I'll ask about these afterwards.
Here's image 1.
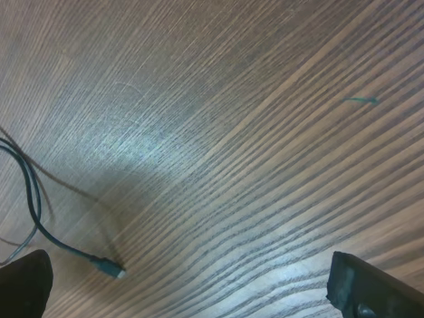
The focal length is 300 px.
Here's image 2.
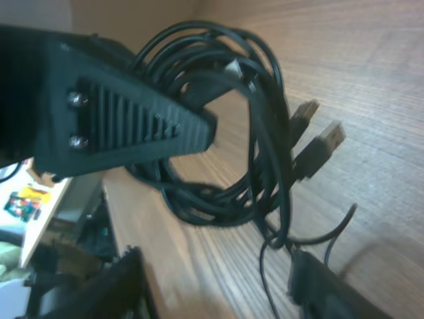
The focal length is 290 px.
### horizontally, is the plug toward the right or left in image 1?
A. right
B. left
B

